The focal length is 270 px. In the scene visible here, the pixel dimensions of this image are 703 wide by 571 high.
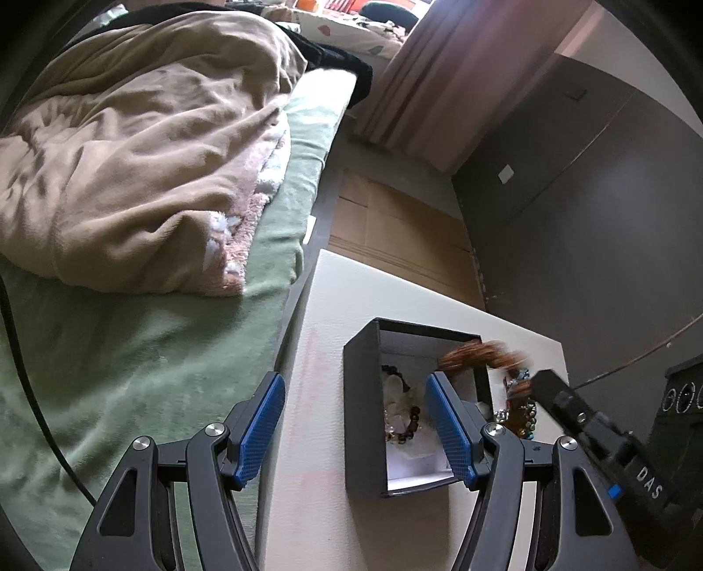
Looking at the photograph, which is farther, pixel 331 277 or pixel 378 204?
pixel 378 204

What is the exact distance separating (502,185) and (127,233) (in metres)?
1.366

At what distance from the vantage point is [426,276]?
97.1 cm

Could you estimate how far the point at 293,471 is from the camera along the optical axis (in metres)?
0.158

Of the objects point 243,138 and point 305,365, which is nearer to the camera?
point 305,365

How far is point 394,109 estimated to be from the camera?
109.5 centimetres

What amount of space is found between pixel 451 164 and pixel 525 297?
970 millimetres

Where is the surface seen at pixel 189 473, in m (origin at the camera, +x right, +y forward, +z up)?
(-0.044, 0.052, -0.045)

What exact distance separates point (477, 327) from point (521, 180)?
1045mm

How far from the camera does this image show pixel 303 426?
0.177m

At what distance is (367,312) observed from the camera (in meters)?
0.247

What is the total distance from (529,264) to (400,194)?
0.661 m

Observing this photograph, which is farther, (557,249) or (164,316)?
(557,249)

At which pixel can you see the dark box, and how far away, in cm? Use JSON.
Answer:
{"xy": [367, 409], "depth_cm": 16.0}

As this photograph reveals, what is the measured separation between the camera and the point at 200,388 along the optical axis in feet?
0.532

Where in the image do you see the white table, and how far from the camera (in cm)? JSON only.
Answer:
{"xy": [316, 374], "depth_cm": 20.0}

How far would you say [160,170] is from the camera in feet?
0.537

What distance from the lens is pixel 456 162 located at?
1.367 meters

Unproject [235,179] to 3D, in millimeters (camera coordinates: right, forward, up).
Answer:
(-116, 228, 124)
